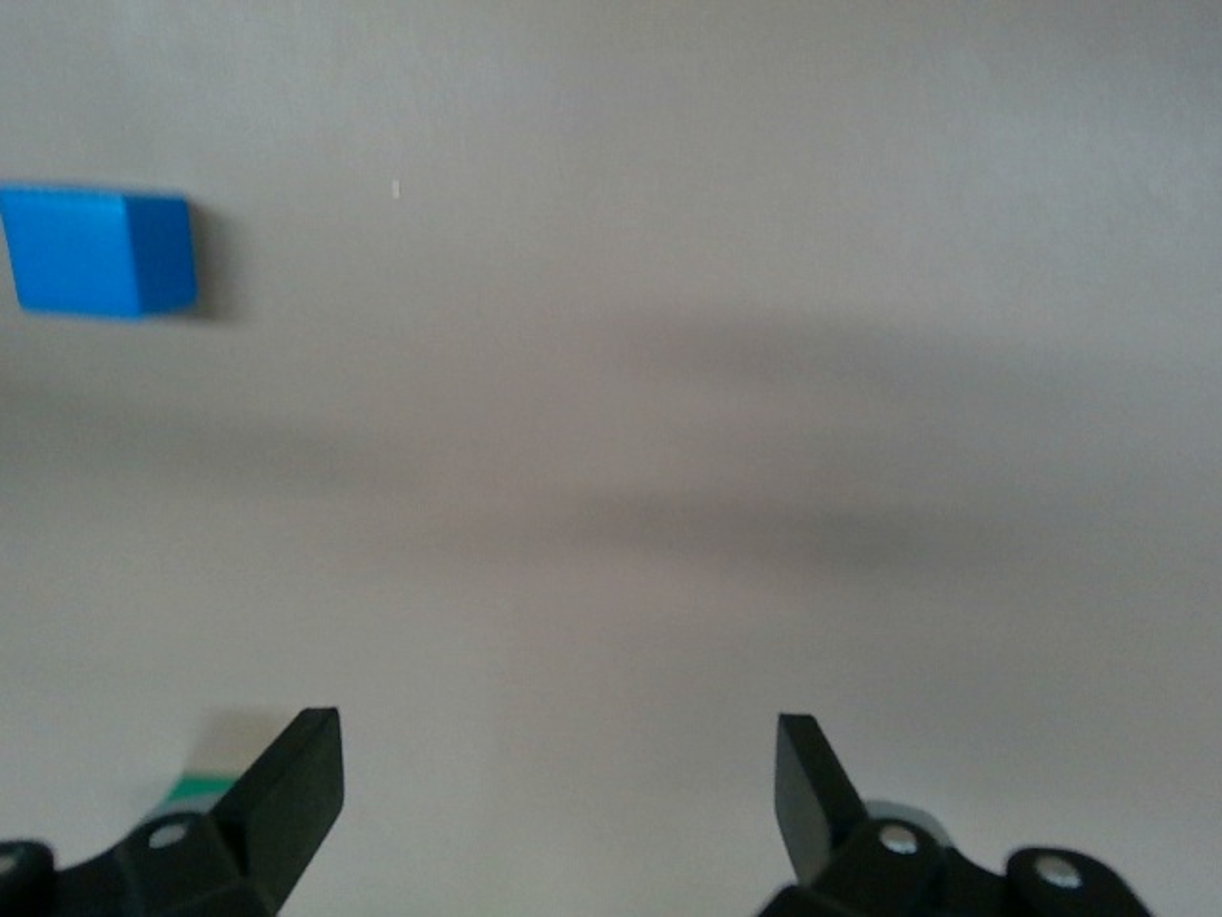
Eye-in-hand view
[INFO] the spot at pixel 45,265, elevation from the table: 48 mm
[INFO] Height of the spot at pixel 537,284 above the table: 0 mm
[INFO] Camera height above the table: 362 mm
